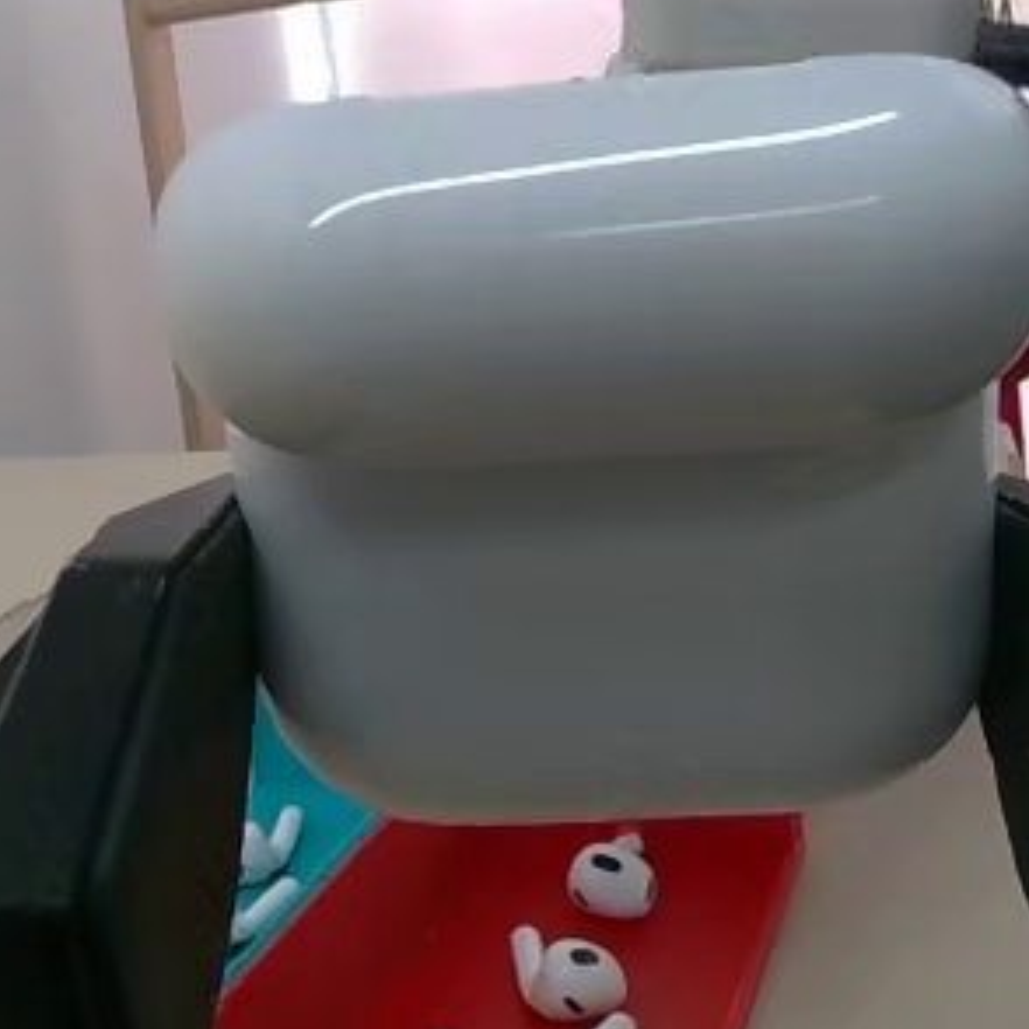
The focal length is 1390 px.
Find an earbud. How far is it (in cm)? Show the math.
Pixel: (572, 985)
Edges: (514, 966), (626, 995)
Span in pixels = √((626 - 514)² + (995 - 966)²) = 116 px
Physical span ≈ 2.3 cm
Distance = focal length × physical span / span in pixels = 1390 × 2.3 / 116 = 27.6 cm
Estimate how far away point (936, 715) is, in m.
0.087
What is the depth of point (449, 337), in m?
0.076
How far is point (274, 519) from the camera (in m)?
0.088
